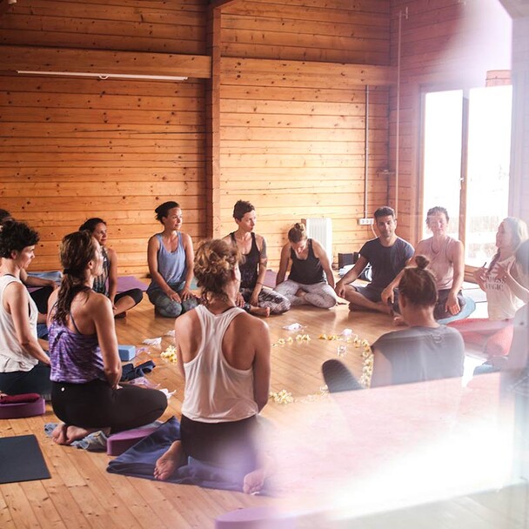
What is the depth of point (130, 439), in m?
3.135
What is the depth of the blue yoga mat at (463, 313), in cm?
459.0
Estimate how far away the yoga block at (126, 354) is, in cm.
457.4
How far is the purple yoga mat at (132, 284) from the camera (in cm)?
721.9
